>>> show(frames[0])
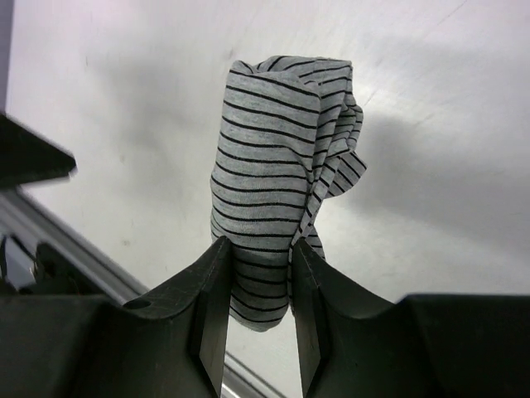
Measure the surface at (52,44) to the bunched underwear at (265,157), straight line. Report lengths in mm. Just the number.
504
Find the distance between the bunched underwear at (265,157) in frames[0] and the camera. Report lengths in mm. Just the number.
121
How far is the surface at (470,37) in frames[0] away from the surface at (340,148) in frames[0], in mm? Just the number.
172
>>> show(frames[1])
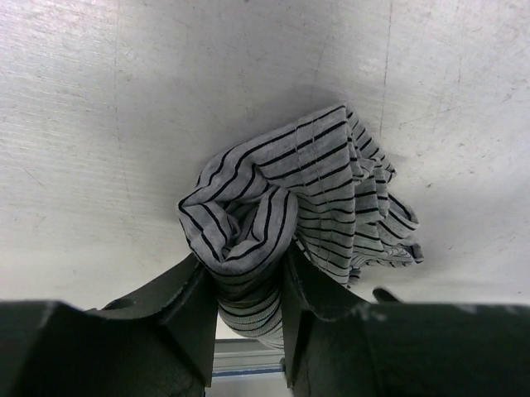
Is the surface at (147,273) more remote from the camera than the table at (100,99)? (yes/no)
yes
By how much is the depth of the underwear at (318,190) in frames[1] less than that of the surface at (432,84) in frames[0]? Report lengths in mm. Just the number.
122
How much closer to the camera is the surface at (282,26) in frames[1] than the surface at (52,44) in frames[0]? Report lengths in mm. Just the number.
375
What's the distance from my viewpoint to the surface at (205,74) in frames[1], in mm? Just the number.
98
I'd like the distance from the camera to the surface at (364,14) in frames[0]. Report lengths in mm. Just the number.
258
